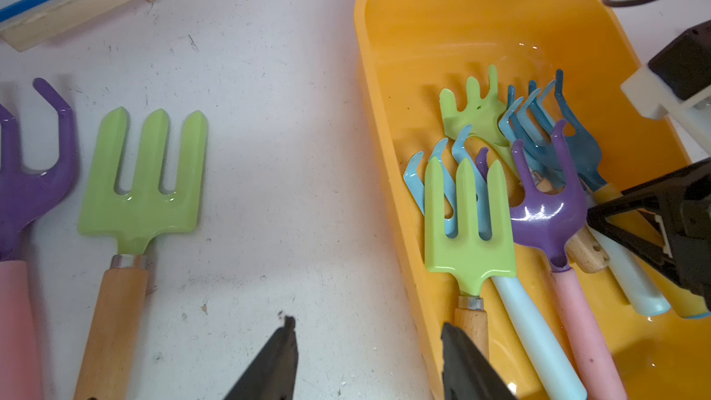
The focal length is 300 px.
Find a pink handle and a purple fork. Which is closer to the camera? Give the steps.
Pink handle: pixel (596, 367), depth ≈ 21.6 cm
Purple fork: pixel (549, 216), depth ≈ 24.1 cm
Comparison: 21.6 < 24.1
Answer: pink handle
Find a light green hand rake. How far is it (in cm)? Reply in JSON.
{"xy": [137, 215], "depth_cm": 19.8}
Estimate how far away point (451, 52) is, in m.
0.298
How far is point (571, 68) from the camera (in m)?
0.304
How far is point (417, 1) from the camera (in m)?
0.245
